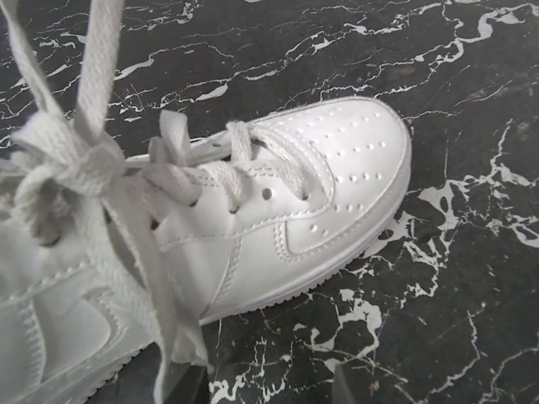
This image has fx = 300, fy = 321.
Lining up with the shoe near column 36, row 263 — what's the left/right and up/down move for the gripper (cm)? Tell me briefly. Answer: I'd say 6.0 centimetres to the left and 4.2 centimetres up.
